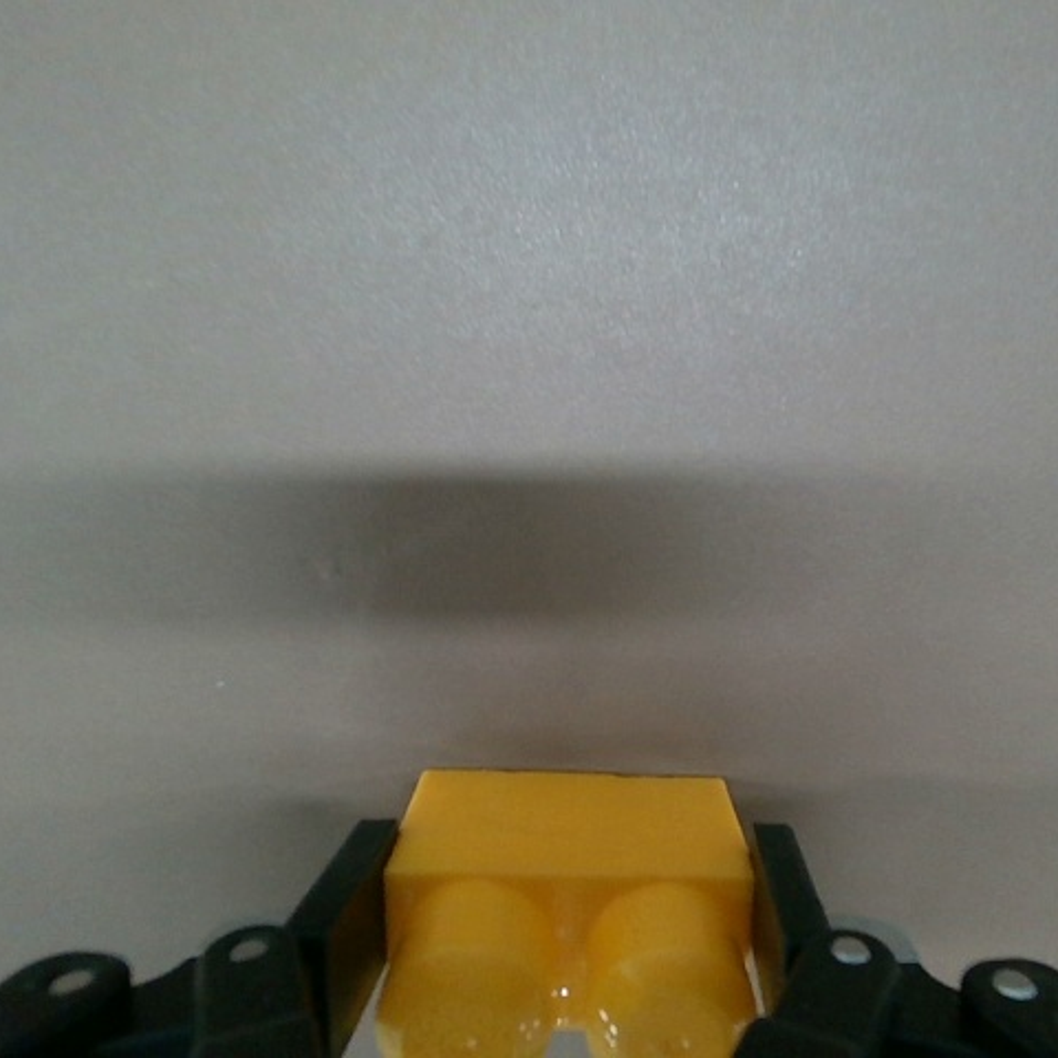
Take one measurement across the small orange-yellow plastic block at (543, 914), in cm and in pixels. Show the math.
True size ≈ 5.9 cm
Edge pixels: (389, 914), (748, 914)
Apparent size = 748 − 389 = 359 px
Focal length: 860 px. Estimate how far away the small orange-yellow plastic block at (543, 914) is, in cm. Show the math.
Distance from the camera = focal length × true size ÷ apparent size = 860 × 5.9 ÷ 359 = 14.1 cm
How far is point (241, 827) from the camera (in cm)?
17.1
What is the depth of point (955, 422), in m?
0.167
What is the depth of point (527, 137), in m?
0.152
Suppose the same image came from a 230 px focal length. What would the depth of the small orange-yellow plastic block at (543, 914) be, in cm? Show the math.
Distance from the camera = focal length × true size ÷ apparent size = 230 × 5.9 ÷ 359 = 3.8 cm
